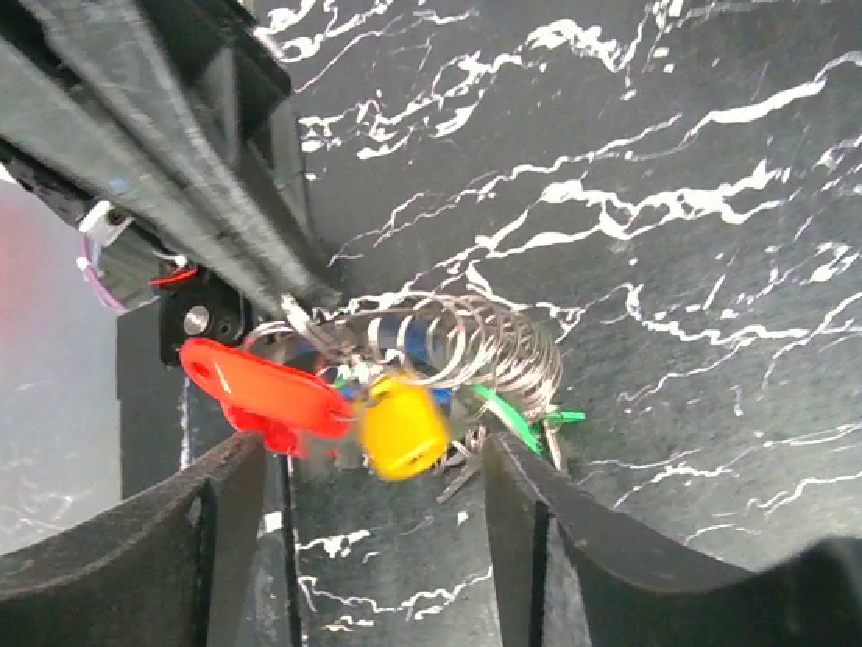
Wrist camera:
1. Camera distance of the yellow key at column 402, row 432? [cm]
15.0 centimeters
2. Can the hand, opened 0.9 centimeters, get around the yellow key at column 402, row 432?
nope
